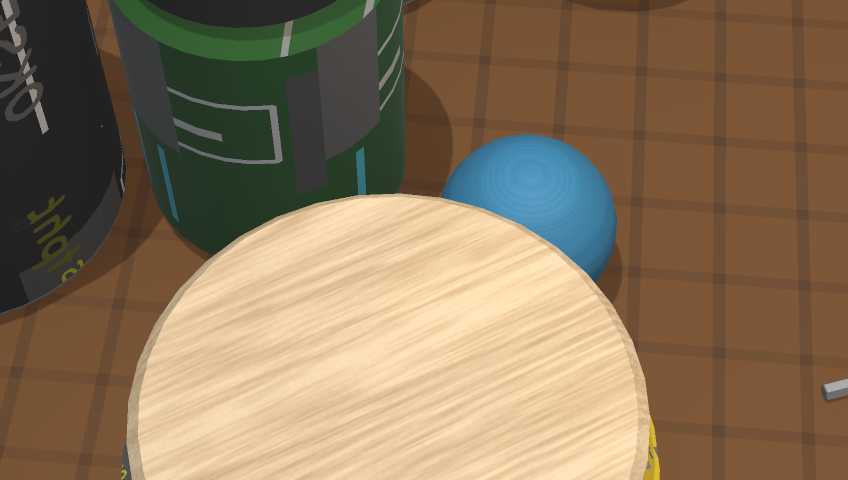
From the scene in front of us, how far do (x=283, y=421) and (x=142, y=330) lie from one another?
137mm

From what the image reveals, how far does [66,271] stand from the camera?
15.61 inches

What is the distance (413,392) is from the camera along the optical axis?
27.0cm

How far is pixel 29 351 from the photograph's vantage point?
0.40 m

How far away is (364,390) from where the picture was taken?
0.885 feet

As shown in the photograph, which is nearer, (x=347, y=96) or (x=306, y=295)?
(x=306, y=295)

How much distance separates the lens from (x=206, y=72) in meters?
0.34

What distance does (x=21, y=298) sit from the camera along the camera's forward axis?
393mm

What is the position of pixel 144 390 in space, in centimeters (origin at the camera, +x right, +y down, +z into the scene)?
(-4.3, 2.3, 27.0)

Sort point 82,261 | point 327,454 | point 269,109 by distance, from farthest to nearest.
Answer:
1. point 82,261
2. point 269,109
3. point 327,454

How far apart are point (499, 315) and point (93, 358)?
146 millimetres

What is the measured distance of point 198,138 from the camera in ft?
1.18

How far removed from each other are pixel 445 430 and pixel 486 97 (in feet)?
0.59

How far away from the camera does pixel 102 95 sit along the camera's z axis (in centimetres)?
38.4

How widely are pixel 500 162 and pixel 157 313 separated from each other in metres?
0.09

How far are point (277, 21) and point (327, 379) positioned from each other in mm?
88

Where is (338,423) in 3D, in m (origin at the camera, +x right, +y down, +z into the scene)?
(-0.013, 0.028, 0.267)

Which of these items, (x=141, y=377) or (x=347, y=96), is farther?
(x=347, y=96)

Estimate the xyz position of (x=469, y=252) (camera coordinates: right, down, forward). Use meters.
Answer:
(0.007, 0.002, 0.283)

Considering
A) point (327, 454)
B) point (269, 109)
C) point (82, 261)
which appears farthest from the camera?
point (82, 261)

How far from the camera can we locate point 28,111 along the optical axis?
0.35 metres

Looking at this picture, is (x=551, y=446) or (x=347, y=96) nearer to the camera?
(x=551, y=446)

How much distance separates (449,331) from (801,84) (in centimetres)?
19.0
